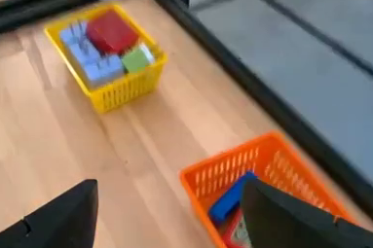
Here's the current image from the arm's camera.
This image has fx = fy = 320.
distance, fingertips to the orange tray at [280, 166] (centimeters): 25.0
